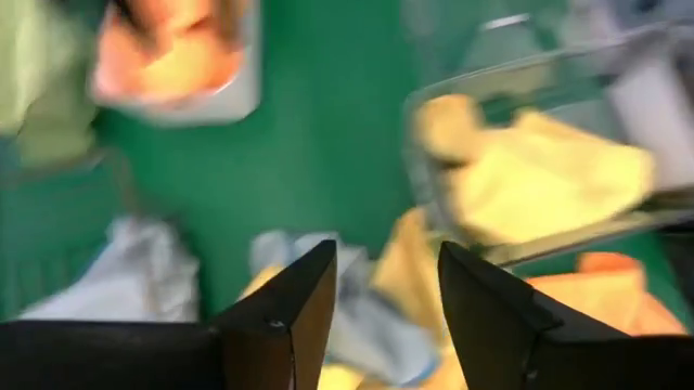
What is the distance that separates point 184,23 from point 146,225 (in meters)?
0.20

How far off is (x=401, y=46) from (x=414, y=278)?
0.869 feet

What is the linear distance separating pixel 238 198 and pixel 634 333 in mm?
405

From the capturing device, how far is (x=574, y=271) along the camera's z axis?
35.0cm

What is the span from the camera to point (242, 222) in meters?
0.39

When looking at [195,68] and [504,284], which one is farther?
[195,68]

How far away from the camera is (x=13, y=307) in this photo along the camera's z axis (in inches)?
15.14

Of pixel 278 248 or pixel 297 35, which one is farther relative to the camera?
pixel 297 35

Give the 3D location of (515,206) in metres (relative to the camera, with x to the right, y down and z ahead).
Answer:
(0.137, 0.007, 0.290)

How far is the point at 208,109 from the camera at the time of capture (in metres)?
0.37

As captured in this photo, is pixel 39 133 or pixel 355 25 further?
pixel 355 25

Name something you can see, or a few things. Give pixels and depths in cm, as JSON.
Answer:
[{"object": "pale grey-blue towel", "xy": [358, 315], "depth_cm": 30.3}]

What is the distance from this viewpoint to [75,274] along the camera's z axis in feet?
1.27

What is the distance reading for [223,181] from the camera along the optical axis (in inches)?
15.53

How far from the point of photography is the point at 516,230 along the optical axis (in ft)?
0.96

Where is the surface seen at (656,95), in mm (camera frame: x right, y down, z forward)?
(278, -93, 315)

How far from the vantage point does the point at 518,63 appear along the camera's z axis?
291 mm

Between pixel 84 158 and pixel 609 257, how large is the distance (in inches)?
22.76
